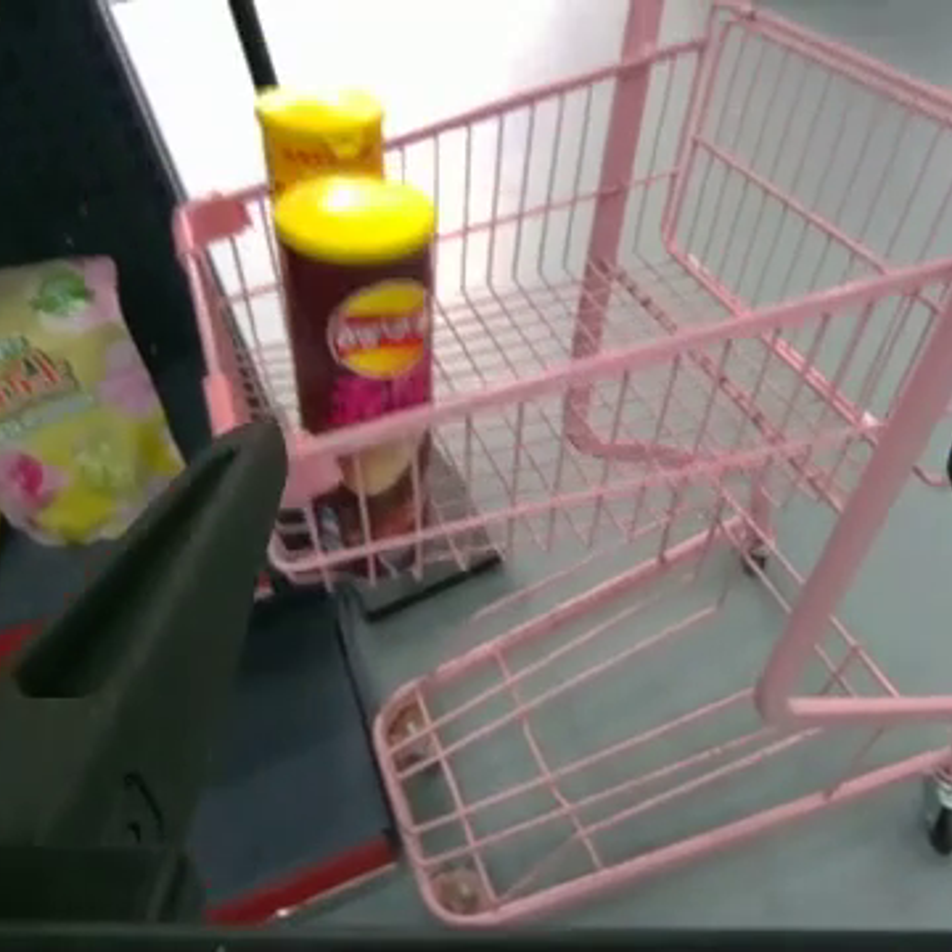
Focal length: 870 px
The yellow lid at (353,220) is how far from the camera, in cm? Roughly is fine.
It's roughly 36 centimeters from the lens.
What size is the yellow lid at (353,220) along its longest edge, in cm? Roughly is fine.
7 centimeters end to end.
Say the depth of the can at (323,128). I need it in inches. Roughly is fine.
Roughly 18 inches from the viewpoint.
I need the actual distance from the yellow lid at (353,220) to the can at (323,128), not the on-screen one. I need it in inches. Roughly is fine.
I get 5 inches.
